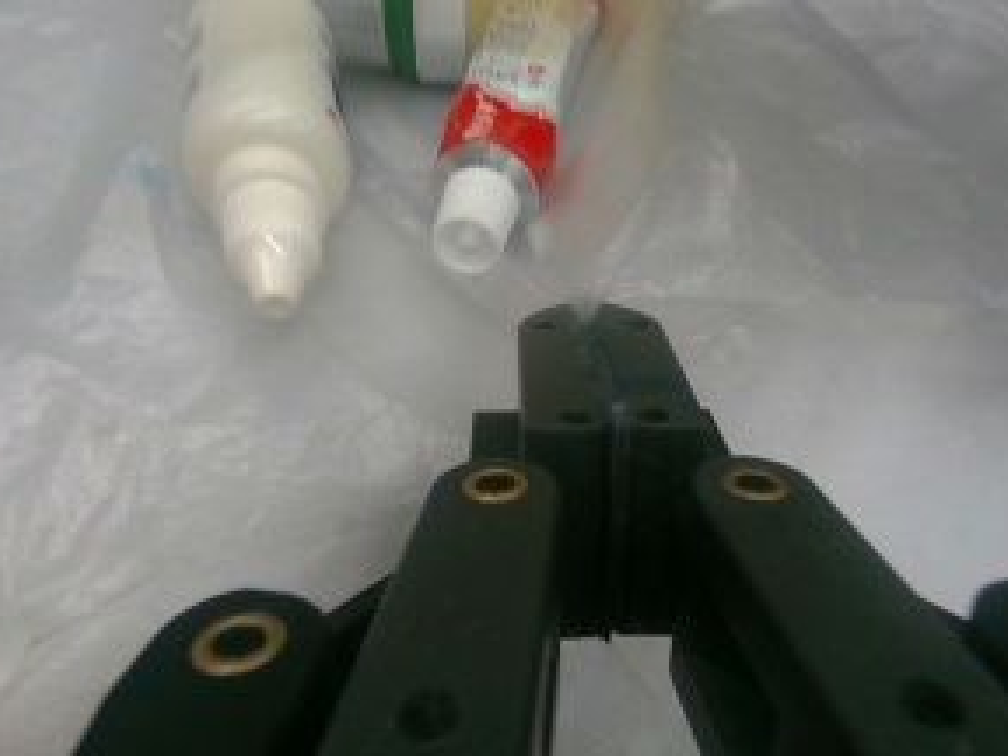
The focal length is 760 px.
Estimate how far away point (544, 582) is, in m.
0.06
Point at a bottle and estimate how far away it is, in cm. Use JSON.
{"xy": [267, 155], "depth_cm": 13.6}
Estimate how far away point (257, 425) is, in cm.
12.6
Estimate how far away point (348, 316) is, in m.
0.14
